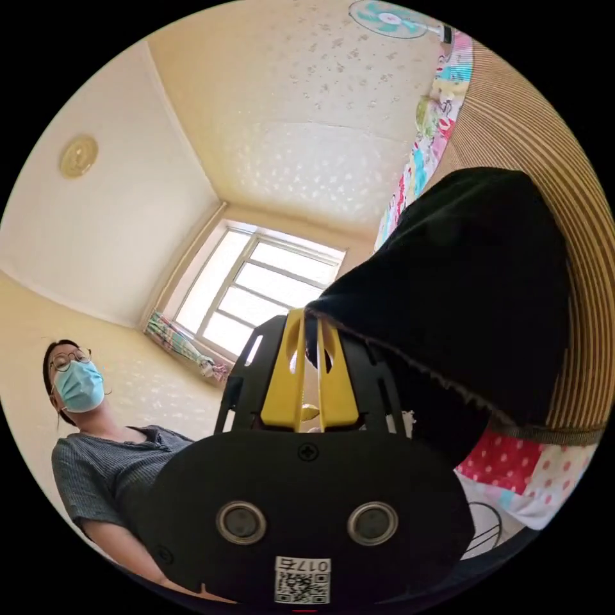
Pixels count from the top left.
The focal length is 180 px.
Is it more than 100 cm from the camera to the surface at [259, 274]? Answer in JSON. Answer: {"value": true}
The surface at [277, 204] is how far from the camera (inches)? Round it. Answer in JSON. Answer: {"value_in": 77}
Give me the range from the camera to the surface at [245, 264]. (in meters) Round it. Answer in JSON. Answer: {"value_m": 2.32}
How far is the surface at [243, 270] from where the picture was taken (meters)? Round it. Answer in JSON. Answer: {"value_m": 2.30}
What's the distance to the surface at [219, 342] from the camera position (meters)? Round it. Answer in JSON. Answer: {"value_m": 2.06}
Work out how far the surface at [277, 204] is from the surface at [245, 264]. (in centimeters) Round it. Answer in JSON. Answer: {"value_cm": 91}
